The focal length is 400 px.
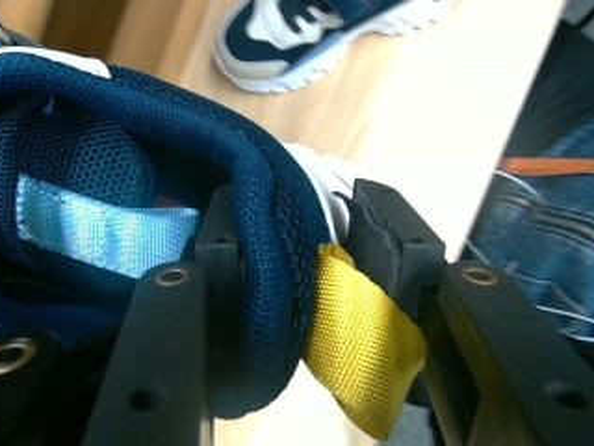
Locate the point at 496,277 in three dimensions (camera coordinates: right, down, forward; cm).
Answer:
(3.8, 1.0, 7.8)

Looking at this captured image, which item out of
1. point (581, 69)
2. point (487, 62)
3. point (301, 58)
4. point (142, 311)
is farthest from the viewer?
point (581, 69)

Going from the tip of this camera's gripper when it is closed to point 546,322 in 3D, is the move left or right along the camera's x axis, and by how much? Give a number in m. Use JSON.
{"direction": "right", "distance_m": 0.036}

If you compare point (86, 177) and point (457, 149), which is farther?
point (457, 149)

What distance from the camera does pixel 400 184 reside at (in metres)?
0.379

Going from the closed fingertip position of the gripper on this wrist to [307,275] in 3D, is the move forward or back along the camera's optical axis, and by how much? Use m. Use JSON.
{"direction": "back", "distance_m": 0.024}

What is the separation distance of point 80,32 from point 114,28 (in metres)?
0.035

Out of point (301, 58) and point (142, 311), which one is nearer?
point (142, 311)

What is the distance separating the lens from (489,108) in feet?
1.217

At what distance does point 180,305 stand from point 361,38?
0.368m

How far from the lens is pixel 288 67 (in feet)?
1.129

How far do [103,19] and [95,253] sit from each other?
378mm

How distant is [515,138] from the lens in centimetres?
40.4

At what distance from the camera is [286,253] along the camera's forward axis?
0.086 metres

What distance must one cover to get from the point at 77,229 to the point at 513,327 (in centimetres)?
10.0

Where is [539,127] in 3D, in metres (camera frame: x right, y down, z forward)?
(0.237, -0.094, 0.405)

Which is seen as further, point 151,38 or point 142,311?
point 151,38

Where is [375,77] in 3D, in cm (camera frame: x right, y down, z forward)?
(7.2, -13.5, 37.6)

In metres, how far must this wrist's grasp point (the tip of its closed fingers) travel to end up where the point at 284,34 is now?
0.267

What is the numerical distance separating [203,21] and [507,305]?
39.8 cm

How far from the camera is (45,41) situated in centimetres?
39.3

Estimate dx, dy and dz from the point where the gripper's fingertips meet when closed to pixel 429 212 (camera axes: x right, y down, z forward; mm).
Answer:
(118, -11, 266)

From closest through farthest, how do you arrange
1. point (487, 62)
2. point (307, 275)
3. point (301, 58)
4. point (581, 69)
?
point (307, 275) → point (301, 58) → point (487, 62) → point (581, 69)

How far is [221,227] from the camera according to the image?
0.291 ft

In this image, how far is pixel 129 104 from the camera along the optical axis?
96 millimetres

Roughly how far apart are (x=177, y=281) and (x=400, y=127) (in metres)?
0.339

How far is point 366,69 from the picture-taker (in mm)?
376
